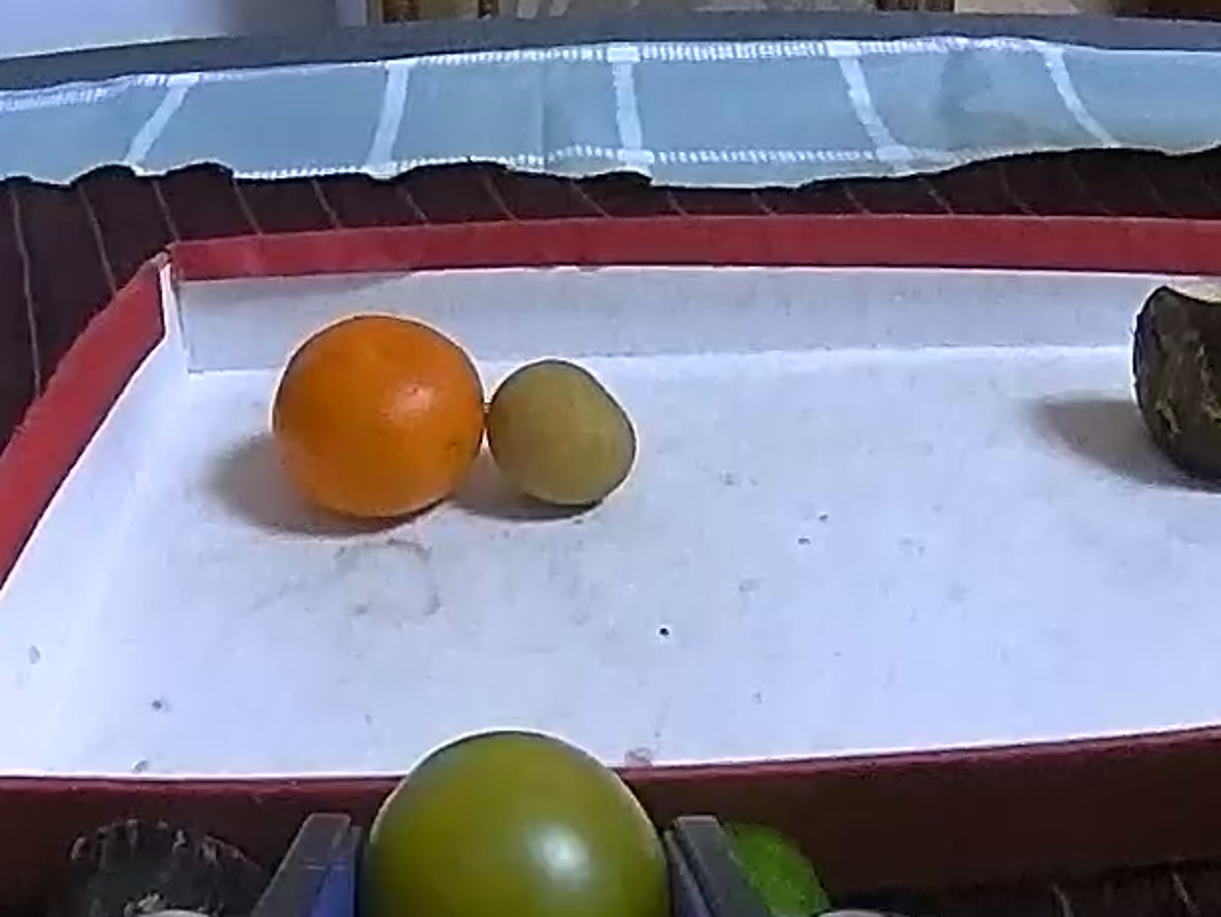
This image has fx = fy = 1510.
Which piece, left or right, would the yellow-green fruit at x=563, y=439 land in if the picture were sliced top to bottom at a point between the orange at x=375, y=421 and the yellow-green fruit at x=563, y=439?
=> right
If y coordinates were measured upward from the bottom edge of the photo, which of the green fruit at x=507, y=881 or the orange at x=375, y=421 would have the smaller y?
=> the green fruit
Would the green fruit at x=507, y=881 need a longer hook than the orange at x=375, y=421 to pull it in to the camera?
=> no
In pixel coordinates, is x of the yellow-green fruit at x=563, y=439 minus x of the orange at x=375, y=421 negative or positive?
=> positive
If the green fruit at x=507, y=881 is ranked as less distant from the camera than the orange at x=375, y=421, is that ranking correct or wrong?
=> correct
